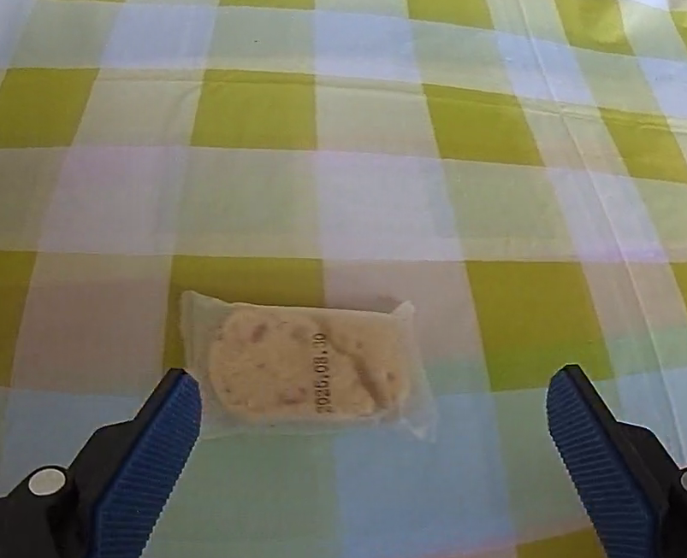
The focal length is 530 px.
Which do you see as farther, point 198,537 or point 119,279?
point 119,279

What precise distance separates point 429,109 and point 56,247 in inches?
7.33

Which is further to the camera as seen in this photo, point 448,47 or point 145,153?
point 448,47

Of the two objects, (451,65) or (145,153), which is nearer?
(145,153)

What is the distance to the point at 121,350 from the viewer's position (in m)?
0.17

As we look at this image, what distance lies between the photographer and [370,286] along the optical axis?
0.20 m

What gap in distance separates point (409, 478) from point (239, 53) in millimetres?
217

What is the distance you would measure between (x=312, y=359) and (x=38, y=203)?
0.442ft

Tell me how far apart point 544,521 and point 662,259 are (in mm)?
147

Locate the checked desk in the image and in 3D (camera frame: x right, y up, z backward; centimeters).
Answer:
(374,54), at (1.6, 12.2, -26.9)

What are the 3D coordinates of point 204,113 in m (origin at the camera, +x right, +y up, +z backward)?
(-0.066, 0.076, -0.231)

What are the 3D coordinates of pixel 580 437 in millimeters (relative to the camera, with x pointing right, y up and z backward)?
(46, -32, -94)

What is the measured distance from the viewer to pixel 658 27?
0.32 meters

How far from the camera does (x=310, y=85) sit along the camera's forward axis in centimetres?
25.1

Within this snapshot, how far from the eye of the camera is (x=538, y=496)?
16.4 centimetres

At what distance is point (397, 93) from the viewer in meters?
0.26

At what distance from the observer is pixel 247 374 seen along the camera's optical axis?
157 mm

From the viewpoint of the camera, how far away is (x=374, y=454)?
165 mm
